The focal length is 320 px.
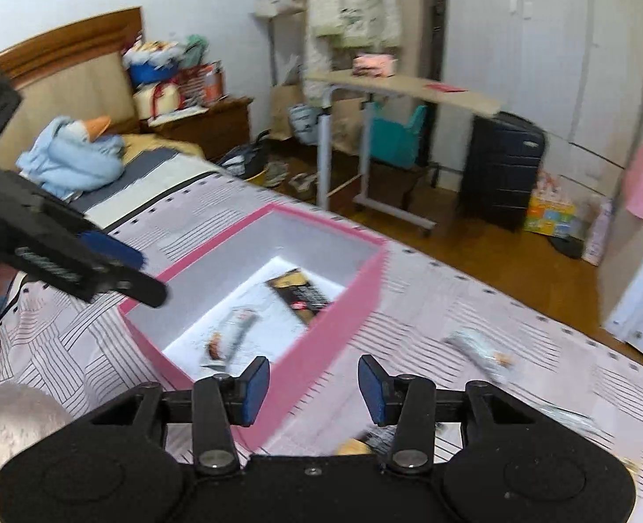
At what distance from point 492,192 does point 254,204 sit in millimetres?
1185

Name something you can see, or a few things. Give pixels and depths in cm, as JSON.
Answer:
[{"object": "pink box", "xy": [339, 320], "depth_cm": 36.0}]

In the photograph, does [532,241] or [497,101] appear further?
[532,241]

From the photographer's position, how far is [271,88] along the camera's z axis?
1748 mm

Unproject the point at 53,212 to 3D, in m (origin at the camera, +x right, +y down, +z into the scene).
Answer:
(-0.182, -0.039, 0.168)

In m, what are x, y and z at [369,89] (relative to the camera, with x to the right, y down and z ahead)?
(0.145, -0.512, 0.872)

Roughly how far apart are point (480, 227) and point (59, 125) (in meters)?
1.764

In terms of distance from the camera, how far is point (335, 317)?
346 mm

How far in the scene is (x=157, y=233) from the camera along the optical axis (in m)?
0.633

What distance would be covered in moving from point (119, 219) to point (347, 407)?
2.261 feet

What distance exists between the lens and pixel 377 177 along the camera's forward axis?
1.631 m

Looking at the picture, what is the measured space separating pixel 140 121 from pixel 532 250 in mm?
1839

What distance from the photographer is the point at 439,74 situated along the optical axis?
4.582ft

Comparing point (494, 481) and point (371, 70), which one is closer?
point (494, 481)

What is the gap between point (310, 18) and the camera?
3.689 feet

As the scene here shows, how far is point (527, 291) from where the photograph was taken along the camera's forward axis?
113.1 cm

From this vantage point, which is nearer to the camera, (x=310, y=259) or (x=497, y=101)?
(x=310, y=259)

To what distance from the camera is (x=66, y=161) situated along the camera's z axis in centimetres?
71.7
